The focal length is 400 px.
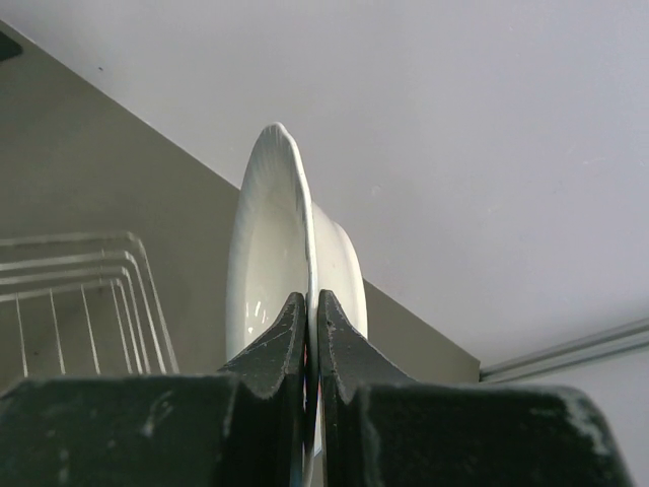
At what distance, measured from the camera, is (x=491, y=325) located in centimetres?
69.0

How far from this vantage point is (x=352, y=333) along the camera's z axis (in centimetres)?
10.3

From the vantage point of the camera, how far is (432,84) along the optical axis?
0.450 m

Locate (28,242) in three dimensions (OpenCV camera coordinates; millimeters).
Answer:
(-349, -5, 464)

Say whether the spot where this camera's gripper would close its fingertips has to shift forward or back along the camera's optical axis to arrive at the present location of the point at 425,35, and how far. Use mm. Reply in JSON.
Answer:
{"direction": "forward", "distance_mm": 269}

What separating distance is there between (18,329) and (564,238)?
66.5cm

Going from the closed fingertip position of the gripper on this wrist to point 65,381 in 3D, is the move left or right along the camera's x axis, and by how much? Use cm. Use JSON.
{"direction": "left", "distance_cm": 1.9}

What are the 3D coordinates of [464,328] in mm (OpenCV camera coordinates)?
(254, 147, 718)

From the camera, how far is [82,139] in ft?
1.840

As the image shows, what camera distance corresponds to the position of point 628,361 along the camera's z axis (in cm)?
57.4

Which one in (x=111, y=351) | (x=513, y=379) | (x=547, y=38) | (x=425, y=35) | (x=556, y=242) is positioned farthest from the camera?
(x=513, y=379)

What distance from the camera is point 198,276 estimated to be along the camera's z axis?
1.813 feet

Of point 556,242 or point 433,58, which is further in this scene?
point 556,242

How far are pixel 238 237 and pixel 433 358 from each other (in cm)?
56.1

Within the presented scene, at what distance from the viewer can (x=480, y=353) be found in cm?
75.3

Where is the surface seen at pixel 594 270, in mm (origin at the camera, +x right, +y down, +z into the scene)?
(374, 33, 544)

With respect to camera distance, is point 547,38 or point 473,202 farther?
point 473,202

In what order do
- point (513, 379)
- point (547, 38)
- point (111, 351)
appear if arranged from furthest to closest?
point (513, 379)
point (111, 351)
point (547, 38)

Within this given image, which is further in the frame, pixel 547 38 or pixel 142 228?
pixel 142 228

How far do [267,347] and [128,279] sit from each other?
1.549ft

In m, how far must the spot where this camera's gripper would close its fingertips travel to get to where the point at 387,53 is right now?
0.385

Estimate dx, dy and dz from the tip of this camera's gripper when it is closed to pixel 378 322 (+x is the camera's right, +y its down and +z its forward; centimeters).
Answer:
(9.7, 10.9, 53.3)

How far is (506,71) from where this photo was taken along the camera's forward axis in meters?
0.416

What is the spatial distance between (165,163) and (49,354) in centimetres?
31.4

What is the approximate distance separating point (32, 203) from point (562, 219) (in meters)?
0.670

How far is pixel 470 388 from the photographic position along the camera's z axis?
3.4 centimetres

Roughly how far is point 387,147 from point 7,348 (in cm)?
49.0
